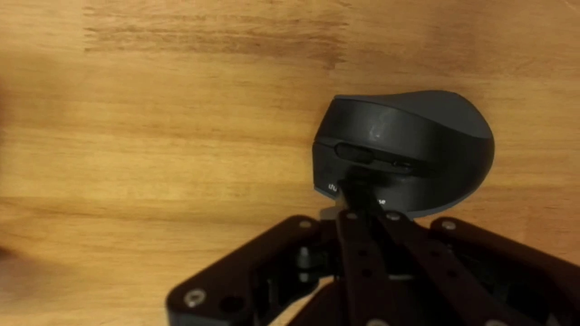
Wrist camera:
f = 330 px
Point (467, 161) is 0.03 m above the table.
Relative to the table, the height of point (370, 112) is 0.03 m.
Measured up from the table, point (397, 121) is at 0.03 m.
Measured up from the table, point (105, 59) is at 0.00 m.
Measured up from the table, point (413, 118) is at 0.03 m.
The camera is 0.19 m above the table.
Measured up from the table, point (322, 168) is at 0.02 m.
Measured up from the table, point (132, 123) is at 0.00 m.
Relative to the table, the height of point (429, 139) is 0.03 m.
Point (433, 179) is 0.04 m above the table.
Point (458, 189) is 0.03 m above the table.
